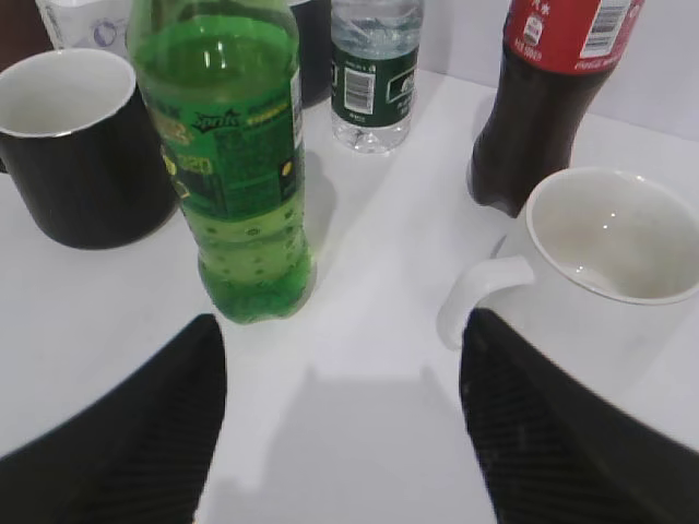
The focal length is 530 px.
To center the sprite near (235, 165) on the tool axis, the gripper moves 0.039 m to the left and 0.018 m up.
Moving straight along its axis, the tool tip reaches the level of the sprite near (235, 165) after 0.091 m.
Centering the tool tip on the white mug near (595, 268) calls for a sideways translation of 0.131 m to the right.
For the fingertips to be even with the white mug near (595, 268), the arm must advance 0.145 m.
